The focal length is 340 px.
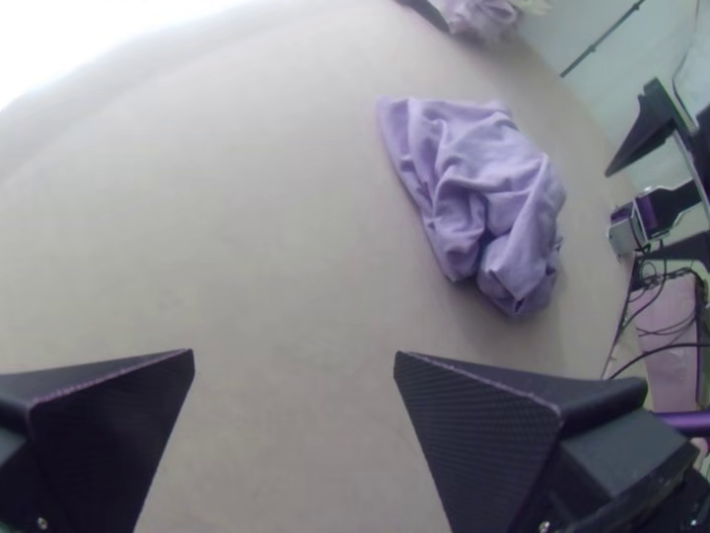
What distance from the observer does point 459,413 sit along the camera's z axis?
0.245ft

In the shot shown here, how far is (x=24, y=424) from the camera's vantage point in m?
0.029

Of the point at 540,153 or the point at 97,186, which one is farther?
the point at 540,153

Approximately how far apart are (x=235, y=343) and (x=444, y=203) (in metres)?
0.205

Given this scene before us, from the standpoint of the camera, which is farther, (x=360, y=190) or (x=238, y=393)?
(x=360, y=190)

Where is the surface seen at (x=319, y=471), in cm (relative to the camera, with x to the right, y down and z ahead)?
(-2.1, 16.1, 23.3)

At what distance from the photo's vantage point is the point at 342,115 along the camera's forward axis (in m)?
0.326

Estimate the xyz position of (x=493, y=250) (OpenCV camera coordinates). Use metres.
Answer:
(0.119, -0.014, 0.274)

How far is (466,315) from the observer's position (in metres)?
0.314

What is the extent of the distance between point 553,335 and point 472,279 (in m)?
0.145

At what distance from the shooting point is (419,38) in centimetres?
42.2

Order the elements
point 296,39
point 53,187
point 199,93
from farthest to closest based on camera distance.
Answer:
point 296,39 → point 199,93 → point 53,187

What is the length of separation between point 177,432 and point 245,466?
0.189ft

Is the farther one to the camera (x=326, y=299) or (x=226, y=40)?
(x=226, y=40)

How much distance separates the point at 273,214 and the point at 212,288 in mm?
79

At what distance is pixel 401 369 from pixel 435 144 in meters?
0.251

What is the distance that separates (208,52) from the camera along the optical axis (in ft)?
0.974

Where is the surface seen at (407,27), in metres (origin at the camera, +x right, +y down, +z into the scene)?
(0.098, -0.360, 0.423)

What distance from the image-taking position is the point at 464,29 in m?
0.436

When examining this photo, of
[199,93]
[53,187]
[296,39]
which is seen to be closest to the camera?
[53,187]

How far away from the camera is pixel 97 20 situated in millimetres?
262

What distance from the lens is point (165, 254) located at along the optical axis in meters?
0.234

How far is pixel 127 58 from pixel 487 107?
0.400m
